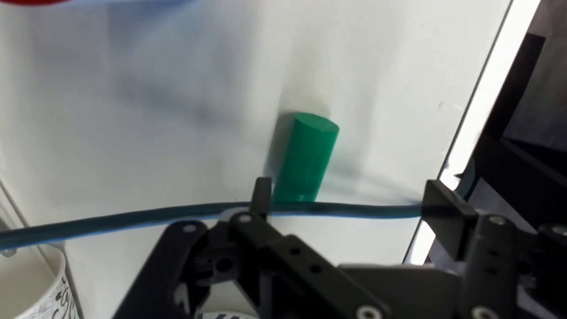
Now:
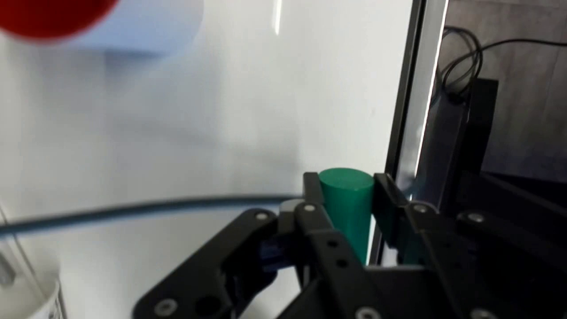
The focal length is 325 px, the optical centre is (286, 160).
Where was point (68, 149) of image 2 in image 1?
[68, 114]
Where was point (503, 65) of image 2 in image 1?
[554, 18]
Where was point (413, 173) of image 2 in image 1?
[462, 169]
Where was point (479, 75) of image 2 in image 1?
hidden
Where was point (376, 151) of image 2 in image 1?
[434, 153]
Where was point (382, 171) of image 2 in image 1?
[435, 176]
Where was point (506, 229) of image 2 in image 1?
on the gripper
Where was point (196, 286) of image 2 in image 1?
on the gripper
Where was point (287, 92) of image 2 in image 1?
[337, 72]
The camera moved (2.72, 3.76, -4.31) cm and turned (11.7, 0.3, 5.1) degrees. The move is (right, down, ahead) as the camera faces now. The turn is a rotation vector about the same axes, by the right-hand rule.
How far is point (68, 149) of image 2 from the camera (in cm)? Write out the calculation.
In image 1: (68, 114)
Lens distortion: small
Corrected for the turn = (68, 114) rotated by (-11.7, -0.3, -5.1) degrees = (66, 200)
Parallax in y = 200 - 149 = 51 px
Pixels from centre = 200 - 160 = 40 px
Depth = (focal length * move down - pixels from centre * move ahead) / parallax = (325 * 3.76 - 40 * (-4.31)) / 51 = (1222 - (-172.4)) / 51 = 1394.4 / 51 = 27.3 cm
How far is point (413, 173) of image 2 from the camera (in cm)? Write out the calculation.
In image 1: (462, 169)
Lens distortion: small
Corrected for the turn = (462, 169) rotated by (-11.7, -0.3, -5.1) degrees = (467, 220)
Parallax in x = 467 - 413 = 54 px
Pixels from centre = 467 - 286 = 181 px
Depth = (focal length * move right - pixels from centre * move ahead) / parallax = (325 * 2.72 - 181 * (-4.31)) / 54 = (884 - (-780.11)) / 54 = 1664.11 / 54 = 30.8 cm
